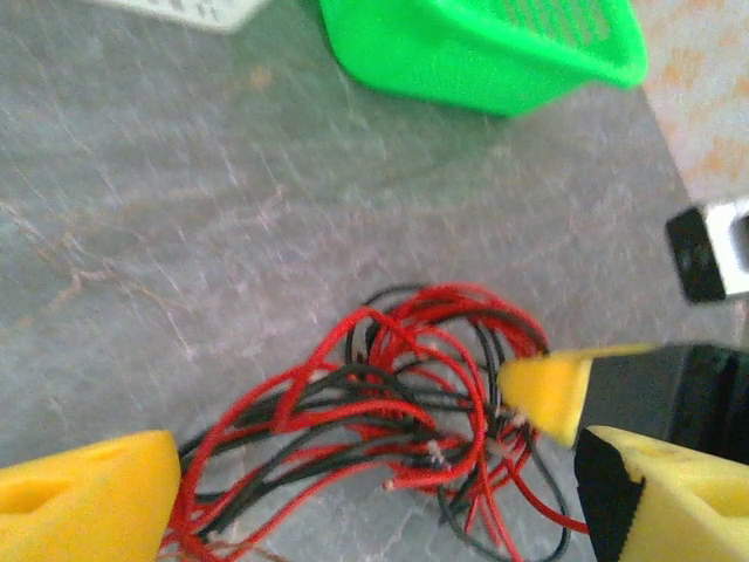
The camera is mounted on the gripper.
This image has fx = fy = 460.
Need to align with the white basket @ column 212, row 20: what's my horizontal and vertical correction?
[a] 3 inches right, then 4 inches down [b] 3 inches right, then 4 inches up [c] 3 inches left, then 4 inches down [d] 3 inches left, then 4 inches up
d
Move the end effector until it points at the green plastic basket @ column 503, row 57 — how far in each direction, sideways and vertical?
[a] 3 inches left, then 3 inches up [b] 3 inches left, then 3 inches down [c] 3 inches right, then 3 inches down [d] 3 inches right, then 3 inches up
d
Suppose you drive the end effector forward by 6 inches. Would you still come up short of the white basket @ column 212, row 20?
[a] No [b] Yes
b
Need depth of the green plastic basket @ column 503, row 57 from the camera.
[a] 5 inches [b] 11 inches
b
